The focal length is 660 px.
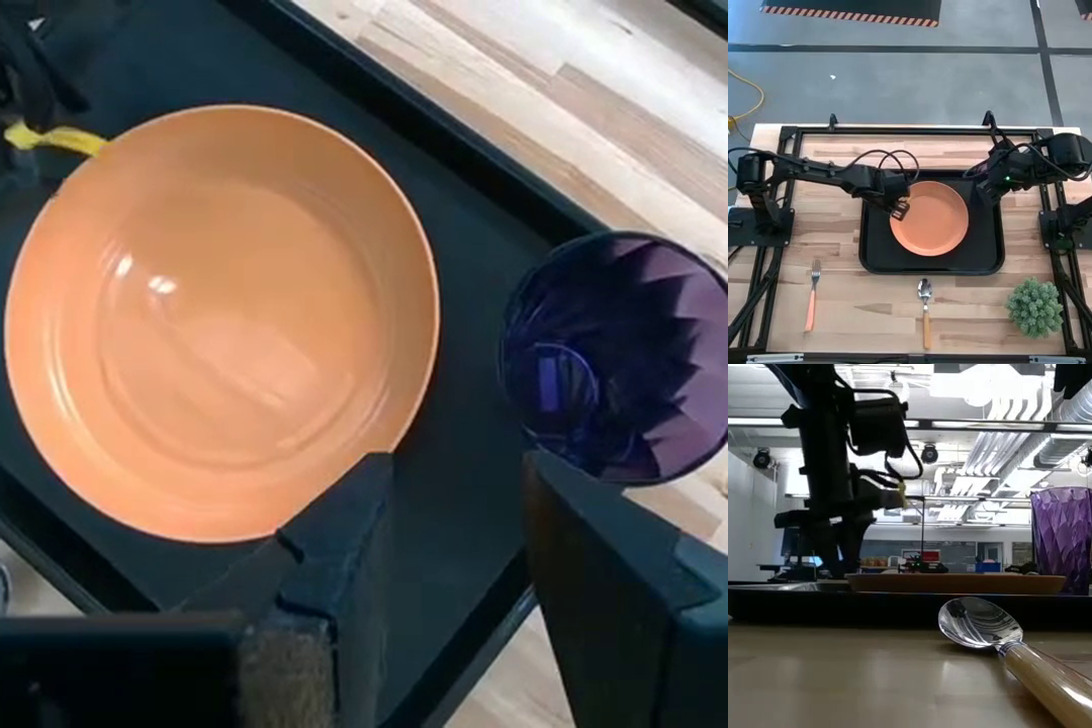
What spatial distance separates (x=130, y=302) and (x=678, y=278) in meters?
0.31

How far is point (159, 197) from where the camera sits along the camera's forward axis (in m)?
0.41

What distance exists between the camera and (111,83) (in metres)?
0.44

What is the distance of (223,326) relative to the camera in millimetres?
405

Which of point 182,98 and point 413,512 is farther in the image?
point 182,98

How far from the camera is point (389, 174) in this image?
0.41 metres

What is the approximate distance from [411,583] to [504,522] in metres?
0.06

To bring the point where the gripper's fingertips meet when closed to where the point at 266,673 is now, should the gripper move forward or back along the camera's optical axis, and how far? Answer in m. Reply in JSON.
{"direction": "back", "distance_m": 0.071}

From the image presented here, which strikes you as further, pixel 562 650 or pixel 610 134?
pixel 610 134

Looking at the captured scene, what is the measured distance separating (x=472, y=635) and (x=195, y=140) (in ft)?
1.09

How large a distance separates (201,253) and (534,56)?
245mm

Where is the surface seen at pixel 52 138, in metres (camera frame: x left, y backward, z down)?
(0.136, -0.292, -0.098)

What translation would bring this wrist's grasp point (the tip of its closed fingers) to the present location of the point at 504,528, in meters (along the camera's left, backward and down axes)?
(-0.065, -0.268, 0.077)

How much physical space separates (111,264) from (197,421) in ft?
0.37

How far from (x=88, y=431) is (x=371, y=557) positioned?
0.36 m

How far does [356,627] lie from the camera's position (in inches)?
2.65

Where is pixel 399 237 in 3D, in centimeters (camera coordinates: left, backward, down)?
(-2.1, -37.7, -7.2)

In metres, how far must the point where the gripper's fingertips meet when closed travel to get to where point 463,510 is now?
0.28

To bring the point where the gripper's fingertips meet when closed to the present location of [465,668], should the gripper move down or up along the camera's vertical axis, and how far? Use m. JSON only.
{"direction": "down", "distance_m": 0.146}

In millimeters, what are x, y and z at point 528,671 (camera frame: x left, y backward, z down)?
(-93, -362, 174)

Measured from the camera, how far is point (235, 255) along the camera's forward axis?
0.41 m

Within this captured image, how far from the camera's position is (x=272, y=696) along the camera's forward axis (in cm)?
3.9

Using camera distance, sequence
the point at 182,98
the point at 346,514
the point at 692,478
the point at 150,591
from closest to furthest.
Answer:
the point at 346,514
the point at 692,478
the point at 150,591
the point at 182,98

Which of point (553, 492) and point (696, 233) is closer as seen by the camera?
point (553, 492)

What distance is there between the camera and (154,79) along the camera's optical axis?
0.43 m

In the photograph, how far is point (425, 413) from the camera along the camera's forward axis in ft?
1.27

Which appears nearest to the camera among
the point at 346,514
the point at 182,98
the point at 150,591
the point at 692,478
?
the point at 346,514
